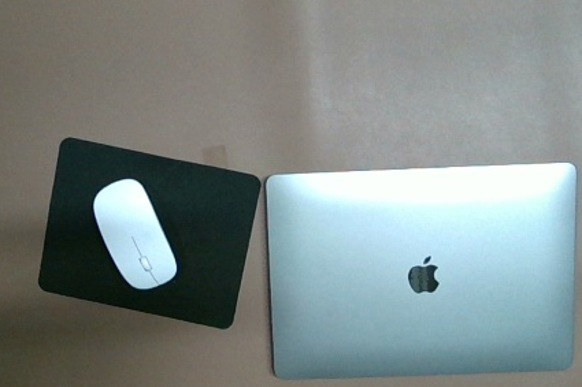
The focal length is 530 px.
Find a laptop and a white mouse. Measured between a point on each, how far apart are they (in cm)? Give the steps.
Laptop: pixel (419, 271), depth ≈ 52.6 cm
White mouse: pixel (130, 230), depth ≈ 51.4 cm
Difference in the image plane ≈ 28.6 cm
Depth difference = 52.6 - 51.4 = 1.2 cm
Distance = √(difference in the image plane² + depth difference²) = √(28.6² + 1.2²) = 28.6 cm
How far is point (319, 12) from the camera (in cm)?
51.0
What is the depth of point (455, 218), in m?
0.519
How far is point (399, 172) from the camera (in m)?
0.517
